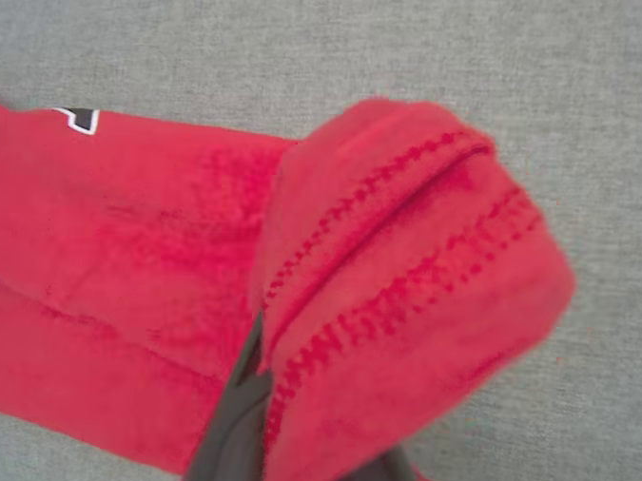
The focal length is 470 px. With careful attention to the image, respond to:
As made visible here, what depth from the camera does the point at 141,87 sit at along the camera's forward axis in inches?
7.66

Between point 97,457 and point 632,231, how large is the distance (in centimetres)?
21.3

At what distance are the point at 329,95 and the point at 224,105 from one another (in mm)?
41

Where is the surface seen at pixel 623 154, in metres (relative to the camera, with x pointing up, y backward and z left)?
(0.026, -0.149, -0.091)

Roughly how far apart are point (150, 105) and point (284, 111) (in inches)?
2.34

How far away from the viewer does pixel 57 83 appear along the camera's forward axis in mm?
206

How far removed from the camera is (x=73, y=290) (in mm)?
186

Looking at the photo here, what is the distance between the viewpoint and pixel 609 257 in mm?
146

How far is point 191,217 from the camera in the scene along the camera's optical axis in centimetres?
17.4

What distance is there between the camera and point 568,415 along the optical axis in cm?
14.5

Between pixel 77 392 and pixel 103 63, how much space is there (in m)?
0.144

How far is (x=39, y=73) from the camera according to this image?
210mm

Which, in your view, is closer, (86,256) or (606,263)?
(606,263)

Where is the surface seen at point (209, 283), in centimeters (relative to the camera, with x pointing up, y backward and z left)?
(-1.6, -17.4, 4.2)

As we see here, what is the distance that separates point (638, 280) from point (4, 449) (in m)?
0.263

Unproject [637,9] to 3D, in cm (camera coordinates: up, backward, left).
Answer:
(7.1, -15.4, -9.7)

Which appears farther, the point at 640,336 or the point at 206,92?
the point at 206,92

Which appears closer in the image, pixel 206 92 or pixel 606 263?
pixel 606 263

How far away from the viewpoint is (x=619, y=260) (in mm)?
145

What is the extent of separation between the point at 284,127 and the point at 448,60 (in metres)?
0.060

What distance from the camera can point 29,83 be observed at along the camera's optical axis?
0.693 feet
